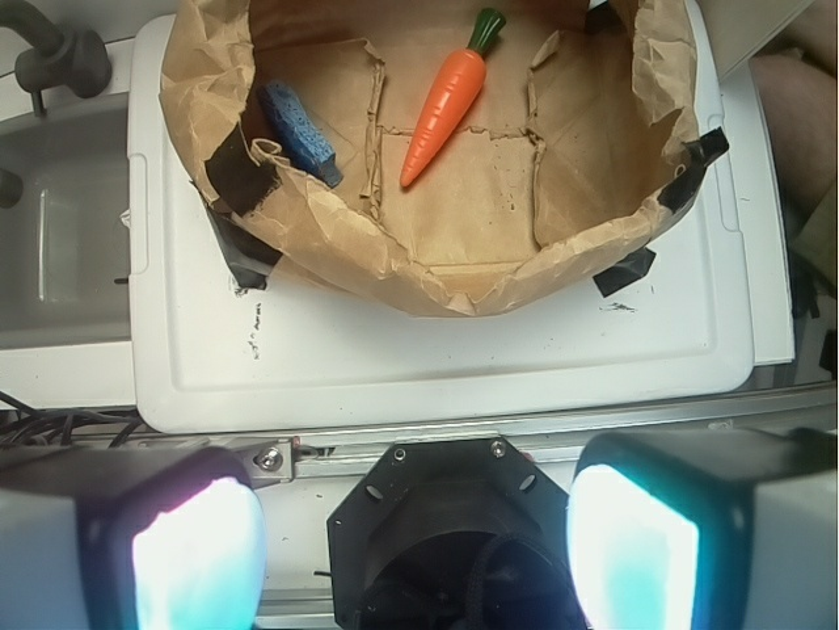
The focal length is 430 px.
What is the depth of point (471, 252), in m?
0.28
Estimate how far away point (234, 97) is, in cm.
18.1
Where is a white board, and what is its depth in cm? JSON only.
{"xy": [433, 356], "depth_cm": 27.1}
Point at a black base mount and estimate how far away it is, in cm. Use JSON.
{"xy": [452, 526], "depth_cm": 18.9}
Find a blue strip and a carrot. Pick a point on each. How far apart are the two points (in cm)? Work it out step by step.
Blue strip: at (299, 125), depth ≈ 25.6 cm
Carrot: at (445, 104), depth ≈ 26.6 cm
Offset in the image plane ≈ 9.0 cm
Depth offset = 26.6 − 25.6 = 1.0 cm
Total distance = √(offset in the image plane² + depth offset²) = √(9.0² + 1.0²) = 9.1 cm
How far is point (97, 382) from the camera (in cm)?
29.7
